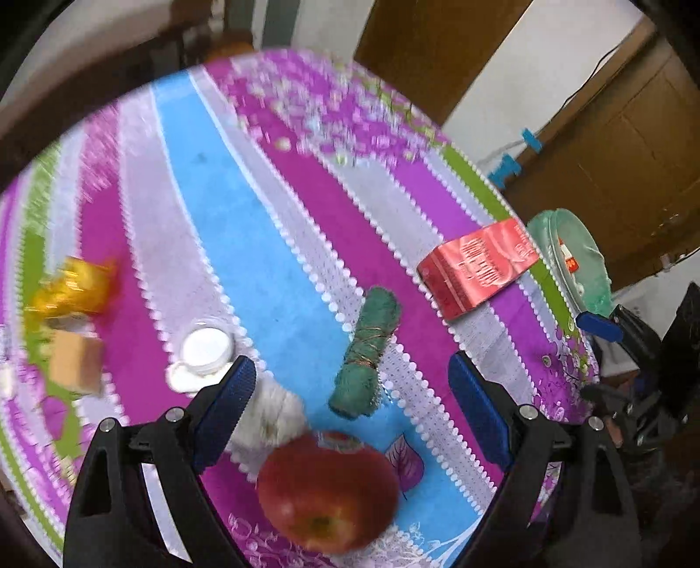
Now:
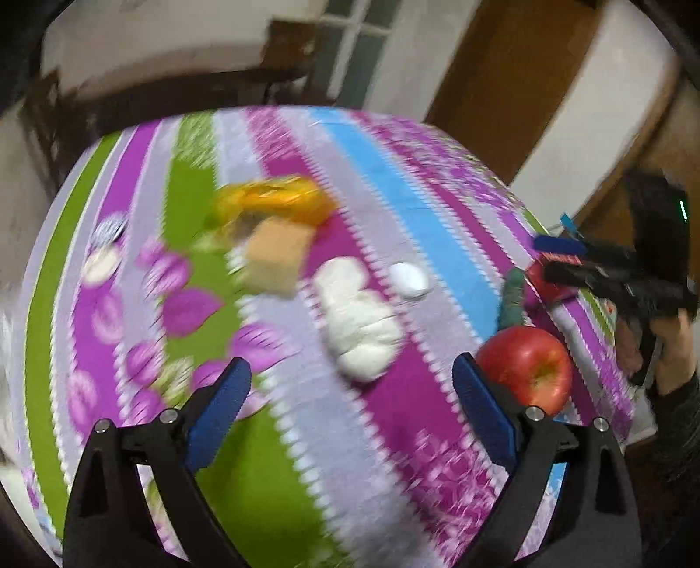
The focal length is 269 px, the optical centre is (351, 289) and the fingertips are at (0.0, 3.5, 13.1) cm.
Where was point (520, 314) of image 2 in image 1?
[364, 377]
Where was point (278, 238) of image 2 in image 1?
[61, 357]
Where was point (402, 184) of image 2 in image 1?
[232, 166]
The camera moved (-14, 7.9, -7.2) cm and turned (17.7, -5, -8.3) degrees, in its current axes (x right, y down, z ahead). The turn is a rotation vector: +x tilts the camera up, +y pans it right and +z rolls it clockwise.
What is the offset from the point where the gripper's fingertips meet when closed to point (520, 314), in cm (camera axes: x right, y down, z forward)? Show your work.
In image 1: (364, 377)
Lens distortion: noticeable, but triangulation still works here
Corrected for the turn = (364, 377) rotated by (-17.7, 5, 8.3) degrees = (370, 487)
Parallax in y = 487 - 314 = 173 px
Pixels from centre = 487 - 289 = 198 px
Depth = (focal length * move down - pixels from centre * move ahead) / parallax = (269 * 7.9 - 198 * (-7.2)) / 173 = (2125.1 - (-1425.6)) / 173 = 3550.7 / 173 = 20.5 cm
Right of the camera ≈ 15.0 cm
Down from the camera ≈ 2.2 cm
From the fingertips = (right, down, depth) - fingertips = (15.0, 2.2, 20.5) - (0.0, 3.5, 13.1) = (15.0, -1.3, 7.4) cm
If I closed now, would that point be between the fingertips? no
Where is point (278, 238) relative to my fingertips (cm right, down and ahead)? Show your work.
In image 1: (61, 357)
Lens distortion: too large to triangulate
Depth ≈ 16.7 cm
Right of the camera ≈ -4.7 cm
Down from the camera ≈ -3.3 cm
From the fingertips = (right, down, depth) - fingertips = (-4.7, -3.3, 16.7) - (0.0, 3.5, 13.1) = (-4.7, -6.8, 3.6) cm
If I closed now, would that point be between the fingertips? no
